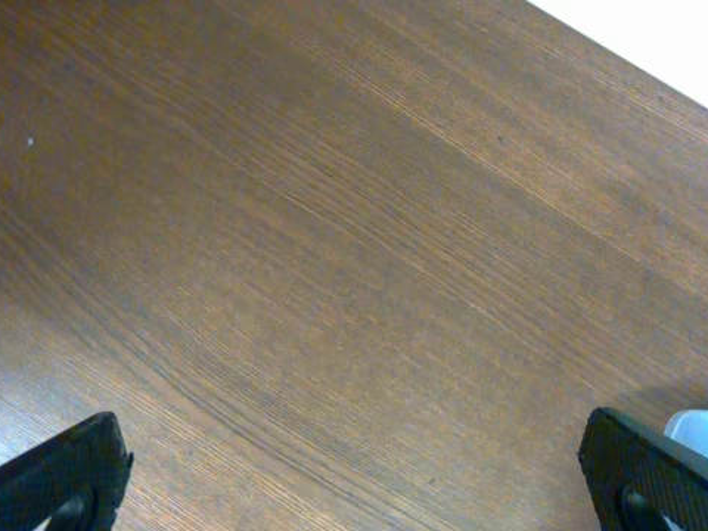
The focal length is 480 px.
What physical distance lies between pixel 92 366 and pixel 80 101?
0.674ft

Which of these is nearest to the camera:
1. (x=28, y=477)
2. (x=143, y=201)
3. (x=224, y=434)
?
(x=28, y=477)

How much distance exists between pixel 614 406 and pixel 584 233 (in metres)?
0.13

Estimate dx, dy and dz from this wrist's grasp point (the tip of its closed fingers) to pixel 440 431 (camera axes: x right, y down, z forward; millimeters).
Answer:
(62, 86, 249)

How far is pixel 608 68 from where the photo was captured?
1.303 ft

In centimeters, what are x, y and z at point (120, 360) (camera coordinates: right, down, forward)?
(-16.7, 6.8, 34.3)

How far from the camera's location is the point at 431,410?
0.35 metres

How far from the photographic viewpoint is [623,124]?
1.277ft

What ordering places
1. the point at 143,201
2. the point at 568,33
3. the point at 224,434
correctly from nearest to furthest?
the point at 224,434, the point at 143,201, the point at 568,33

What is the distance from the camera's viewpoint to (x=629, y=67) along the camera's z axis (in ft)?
1.31

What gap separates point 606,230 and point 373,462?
252mm

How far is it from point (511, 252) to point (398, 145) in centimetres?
12.2

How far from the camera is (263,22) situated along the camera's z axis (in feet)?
1.29

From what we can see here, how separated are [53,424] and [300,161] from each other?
25.8 cm

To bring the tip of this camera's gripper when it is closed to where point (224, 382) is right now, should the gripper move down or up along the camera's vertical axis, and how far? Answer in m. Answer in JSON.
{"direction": "down", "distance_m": 0.050}

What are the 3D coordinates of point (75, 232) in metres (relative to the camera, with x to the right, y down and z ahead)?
(-0.207, -0.025, 0.358)

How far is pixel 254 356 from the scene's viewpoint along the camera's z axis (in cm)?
34.8

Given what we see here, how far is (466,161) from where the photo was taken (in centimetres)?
37.9

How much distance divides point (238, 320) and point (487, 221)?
20.4 cm

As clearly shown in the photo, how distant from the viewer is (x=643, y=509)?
7.9cm

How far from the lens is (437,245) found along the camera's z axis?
1.204 feet

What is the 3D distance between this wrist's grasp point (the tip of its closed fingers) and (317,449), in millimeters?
263

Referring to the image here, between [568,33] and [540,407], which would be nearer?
[540,407]

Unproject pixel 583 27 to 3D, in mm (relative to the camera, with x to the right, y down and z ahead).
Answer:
(190, -198, 392)

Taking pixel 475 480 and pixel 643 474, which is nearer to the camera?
pixel 643 474

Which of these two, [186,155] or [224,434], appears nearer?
[224,434]

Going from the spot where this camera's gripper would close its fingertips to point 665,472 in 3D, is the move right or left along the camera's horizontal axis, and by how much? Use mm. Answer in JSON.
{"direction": "right", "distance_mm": 46}
